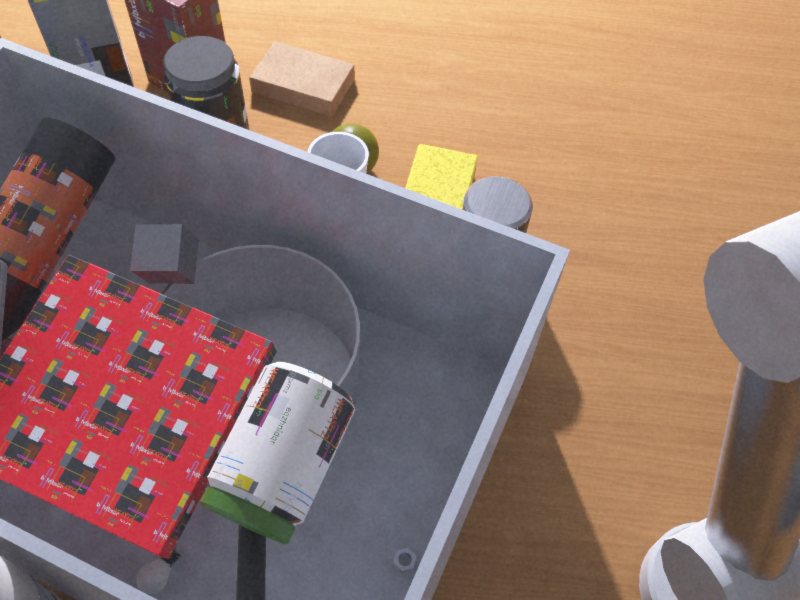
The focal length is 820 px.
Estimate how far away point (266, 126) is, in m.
1.06
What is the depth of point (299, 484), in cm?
59.6
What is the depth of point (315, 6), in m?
1.20
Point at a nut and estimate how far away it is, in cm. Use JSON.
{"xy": [409, 555], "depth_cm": 76.2}
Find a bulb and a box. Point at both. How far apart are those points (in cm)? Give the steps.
Bulb: at (156, 574), depth ≈ 72.7 cm
Box: at (302, 78), depth ≈ 107.7 cm
Offset in the image plane ≈ 54.4 cm
Depth offset = 107.7 − 72.7 = 35.0 cm
Straight-line distance = √(offset in the image plane² + depth offset²) = √(54.4² + 35.0²) = 64.7 cm
